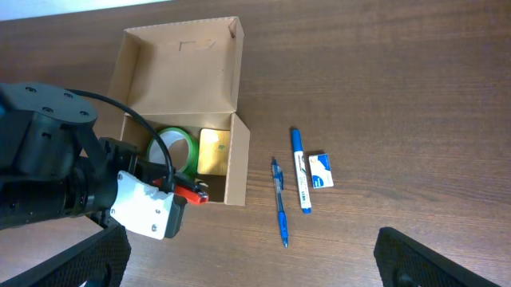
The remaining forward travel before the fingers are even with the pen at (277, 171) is 12.3 in.
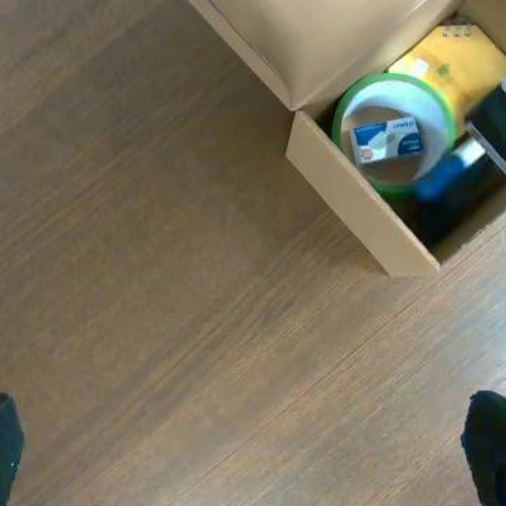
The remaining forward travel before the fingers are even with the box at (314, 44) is 9.7 in.
